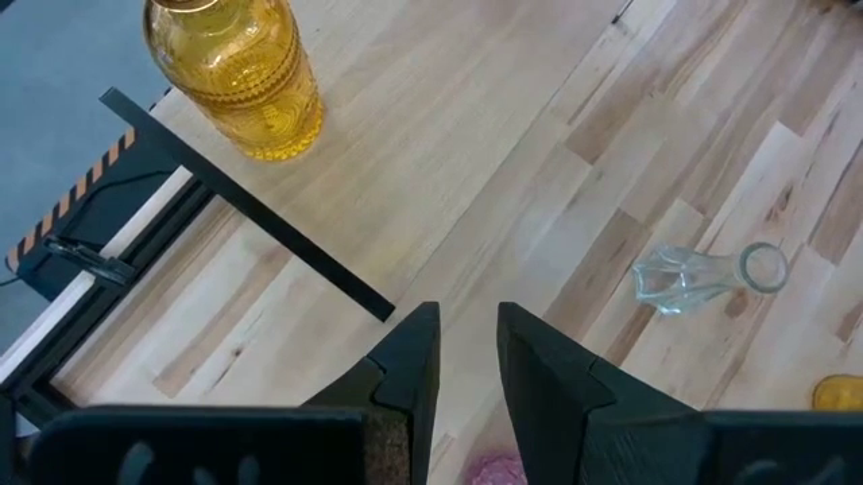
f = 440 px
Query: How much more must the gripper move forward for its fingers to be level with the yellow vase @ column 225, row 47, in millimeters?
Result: 103
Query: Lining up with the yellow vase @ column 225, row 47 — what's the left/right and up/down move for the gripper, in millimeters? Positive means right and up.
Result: -98, 72
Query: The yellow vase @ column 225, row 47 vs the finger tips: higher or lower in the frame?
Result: higher
